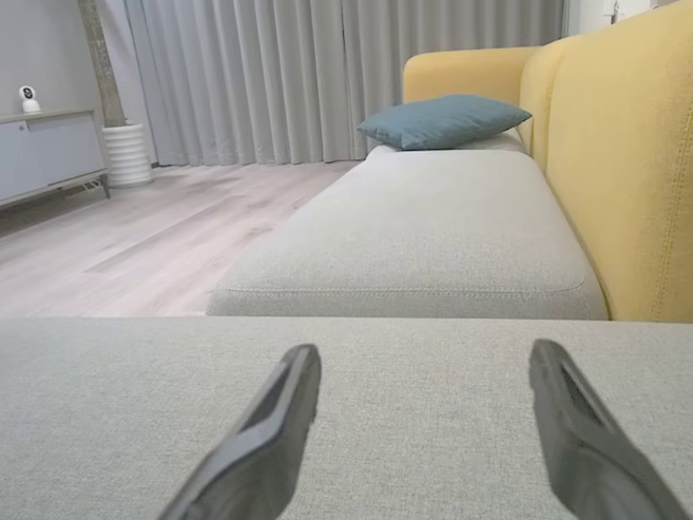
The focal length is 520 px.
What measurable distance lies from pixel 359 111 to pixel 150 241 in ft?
6.695

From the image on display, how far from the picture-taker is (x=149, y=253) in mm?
2134

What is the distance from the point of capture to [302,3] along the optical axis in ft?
12.154

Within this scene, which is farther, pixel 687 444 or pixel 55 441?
pixel 55 441

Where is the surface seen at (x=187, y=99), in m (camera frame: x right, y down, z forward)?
(-1.141, -1.156, 4.116)

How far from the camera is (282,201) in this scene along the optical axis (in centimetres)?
281.7

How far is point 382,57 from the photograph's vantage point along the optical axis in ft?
12.104

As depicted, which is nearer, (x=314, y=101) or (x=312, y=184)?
(x=312, y=184)

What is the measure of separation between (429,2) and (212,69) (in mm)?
1590

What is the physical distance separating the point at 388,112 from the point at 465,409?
1.723 m

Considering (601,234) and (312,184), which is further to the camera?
(312,184)

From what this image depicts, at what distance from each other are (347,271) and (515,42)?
3279mm

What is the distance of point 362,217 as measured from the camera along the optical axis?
90.8cm

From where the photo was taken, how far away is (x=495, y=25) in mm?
3456

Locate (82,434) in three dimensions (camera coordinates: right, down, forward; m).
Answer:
(-0.178, 0.119, 0.366)

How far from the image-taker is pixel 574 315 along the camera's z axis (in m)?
0.633

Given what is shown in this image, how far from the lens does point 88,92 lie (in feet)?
11.713

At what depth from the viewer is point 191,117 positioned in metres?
4.150

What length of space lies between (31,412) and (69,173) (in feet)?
9.494

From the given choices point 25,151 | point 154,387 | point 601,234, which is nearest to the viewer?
point 154,387

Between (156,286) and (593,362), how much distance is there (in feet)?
5.269

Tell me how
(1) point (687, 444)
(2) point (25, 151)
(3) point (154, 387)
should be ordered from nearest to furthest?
(1) point (687, 444), (3) point (154, 387), (2) point (25, 151)

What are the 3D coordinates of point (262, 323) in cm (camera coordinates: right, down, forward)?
(-8.3, 6.4, 53.0)
